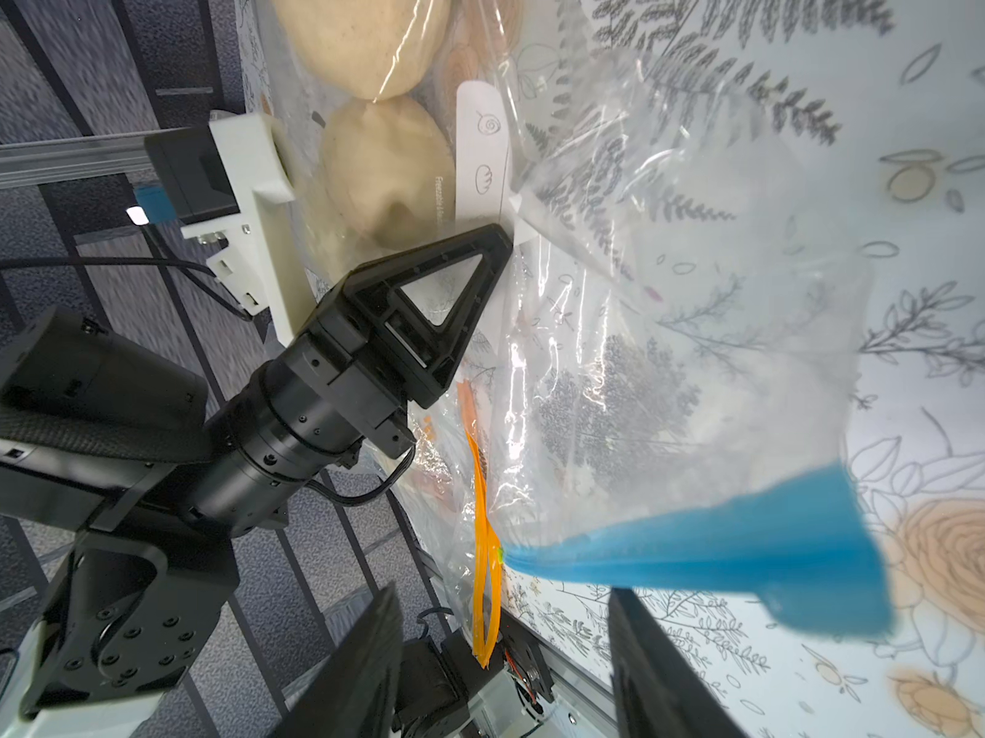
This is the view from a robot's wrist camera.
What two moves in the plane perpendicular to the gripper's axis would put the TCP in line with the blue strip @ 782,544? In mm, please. right: 101mm, then down: 31mm
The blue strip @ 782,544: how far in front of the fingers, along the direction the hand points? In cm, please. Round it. 5cm
